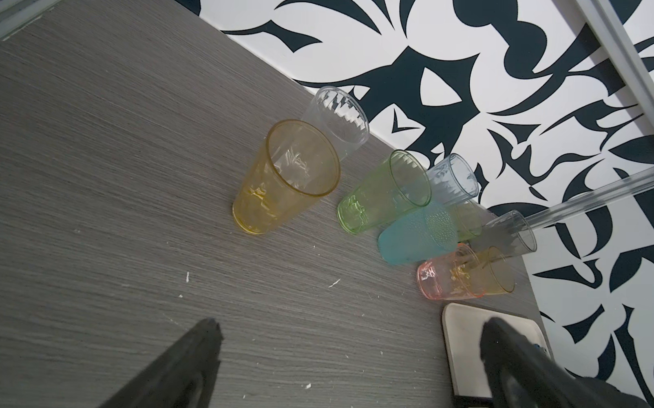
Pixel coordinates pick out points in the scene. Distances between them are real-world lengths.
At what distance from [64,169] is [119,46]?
175 millimetres

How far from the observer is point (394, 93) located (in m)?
0.55

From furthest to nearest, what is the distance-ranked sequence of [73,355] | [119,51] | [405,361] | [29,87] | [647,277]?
[647,277] > [405,361] > [119,51] > [29,87] > [73,355]

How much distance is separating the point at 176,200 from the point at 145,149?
0.221ft

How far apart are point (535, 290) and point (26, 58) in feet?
3.78

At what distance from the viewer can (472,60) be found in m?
0.48

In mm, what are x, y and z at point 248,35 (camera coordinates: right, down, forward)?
(-138, -285, 482)

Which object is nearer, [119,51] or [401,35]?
[119,51]

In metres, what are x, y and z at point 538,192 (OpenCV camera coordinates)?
(0.627, -0.032, 0.765)

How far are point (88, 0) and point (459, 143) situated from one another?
2.306 ft

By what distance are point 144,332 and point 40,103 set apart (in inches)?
9.34

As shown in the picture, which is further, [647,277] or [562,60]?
[647,277]

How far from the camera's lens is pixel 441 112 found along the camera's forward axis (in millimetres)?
577

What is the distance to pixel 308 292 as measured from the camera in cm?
37.3

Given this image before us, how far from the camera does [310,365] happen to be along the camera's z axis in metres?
0.34

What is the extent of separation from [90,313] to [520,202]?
97.3 cm

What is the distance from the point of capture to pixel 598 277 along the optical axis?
703 mm

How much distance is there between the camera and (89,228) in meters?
0.27

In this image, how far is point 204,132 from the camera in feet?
1.24

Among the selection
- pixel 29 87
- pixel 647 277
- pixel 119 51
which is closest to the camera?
pixel 29 87

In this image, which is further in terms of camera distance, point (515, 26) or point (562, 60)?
point (562, 60)

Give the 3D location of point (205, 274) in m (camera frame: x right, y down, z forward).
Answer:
(-0.129, 0.070, 0.314)

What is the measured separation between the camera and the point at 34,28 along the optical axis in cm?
31.0
